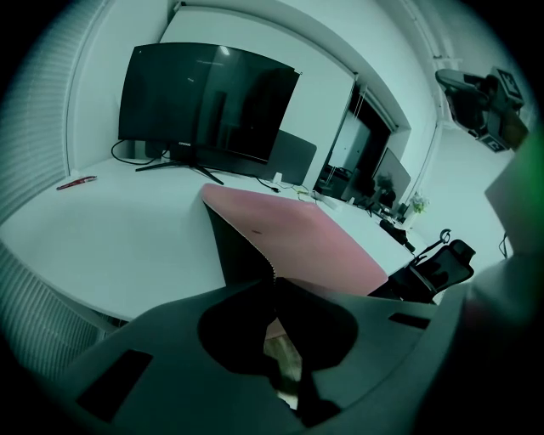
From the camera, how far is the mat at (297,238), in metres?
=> About 0.288 metres.
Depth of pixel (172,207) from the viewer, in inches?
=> About 9.5 inches.
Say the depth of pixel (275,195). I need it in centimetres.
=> About 51.0 centimetres.
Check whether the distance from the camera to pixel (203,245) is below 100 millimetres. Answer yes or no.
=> No.
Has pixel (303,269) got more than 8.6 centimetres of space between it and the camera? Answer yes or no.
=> Yes.
